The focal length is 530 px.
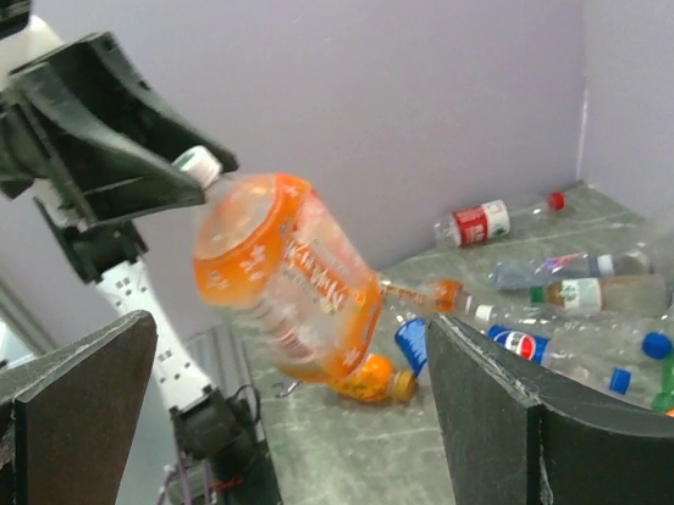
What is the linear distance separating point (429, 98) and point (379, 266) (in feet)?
1.037

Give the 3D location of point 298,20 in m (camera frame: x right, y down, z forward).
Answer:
(-0.055, -0.326, 0.741)

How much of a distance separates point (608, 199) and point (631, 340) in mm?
364

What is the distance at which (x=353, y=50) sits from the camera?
0.787 m

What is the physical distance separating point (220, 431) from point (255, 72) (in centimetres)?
49.1

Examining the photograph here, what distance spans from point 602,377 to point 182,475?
0.574 meters

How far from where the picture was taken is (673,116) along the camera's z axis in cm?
79.2

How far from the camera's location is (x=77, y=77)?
0.325 m

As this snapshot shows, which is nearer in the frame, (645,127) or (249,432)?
(249,432)

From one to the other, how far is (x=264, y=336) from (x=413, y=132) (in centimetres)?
61.7

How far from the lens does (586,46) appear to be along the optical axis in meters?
0.905

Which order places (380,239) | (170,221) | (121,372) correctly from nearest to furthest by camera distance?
(121,372), (170,221), (380,239)

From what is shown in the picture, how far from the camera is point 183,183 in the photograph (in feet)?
1.016

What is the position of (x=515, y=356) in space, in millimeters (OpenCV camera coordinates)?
(35, 21, 107)

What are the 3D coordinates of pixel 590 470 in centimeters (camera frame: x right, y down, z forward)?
(3.0, 2.6, 6.4)

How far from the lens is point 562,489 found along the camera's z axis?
7.1cm

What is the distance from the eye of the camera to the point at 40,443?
8.4cm

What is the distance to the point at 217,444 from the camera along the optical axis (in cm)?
62.8

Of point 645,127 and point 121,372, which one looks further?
point 645,127

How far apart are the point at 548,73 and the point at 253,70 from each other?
0.507m

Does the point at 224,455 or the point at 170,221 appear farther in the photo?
the point at 170,221

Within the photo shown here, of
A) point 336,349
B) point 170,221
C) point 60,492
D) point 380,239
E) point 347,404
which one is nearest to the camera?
point 60,492

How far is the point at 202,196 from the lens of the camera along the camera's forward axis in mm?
315
